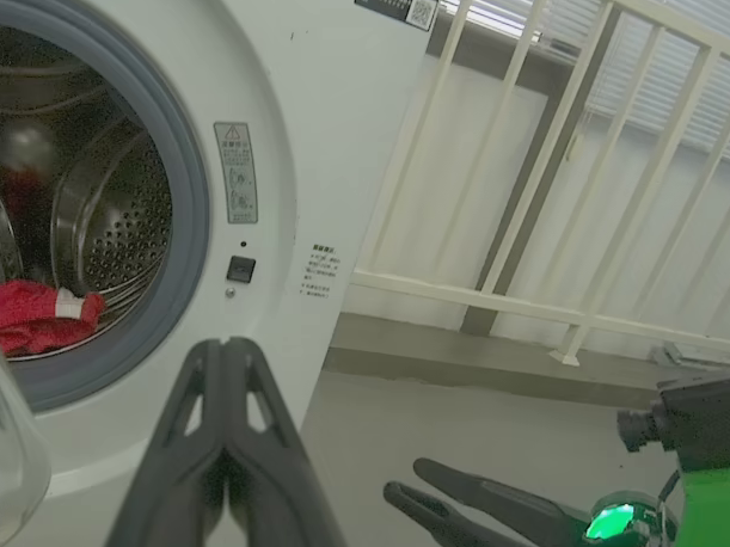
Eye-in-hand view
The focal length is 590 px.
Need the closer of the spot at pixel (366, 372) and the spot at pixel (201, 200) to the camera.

The spot at pixel (201, 200) is closer.

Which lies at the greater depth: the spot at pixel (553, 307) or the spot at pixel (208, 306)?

Probably the spot at pixel (553, 307).

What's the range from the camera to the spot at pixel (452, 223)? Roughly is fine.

Its depth is about 170 cm.

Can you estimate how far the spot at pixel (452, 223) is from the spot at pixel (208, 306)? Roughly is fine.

roughly 128 cm

